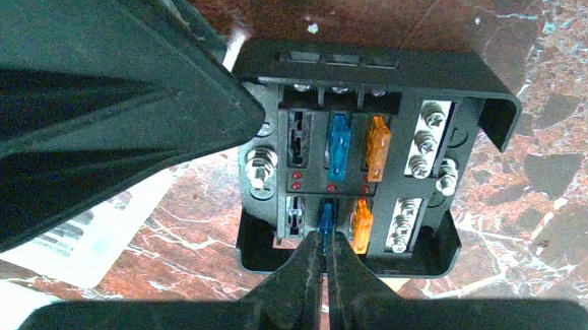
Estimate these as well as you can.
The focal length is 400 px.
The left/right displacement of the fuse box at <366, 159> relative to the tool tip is 18 millimeters to the right.
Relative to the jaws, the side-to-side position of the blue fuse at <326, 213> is 5 millimeters to the right.
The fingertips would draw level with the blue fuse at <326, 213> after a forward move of 6 millimeters.
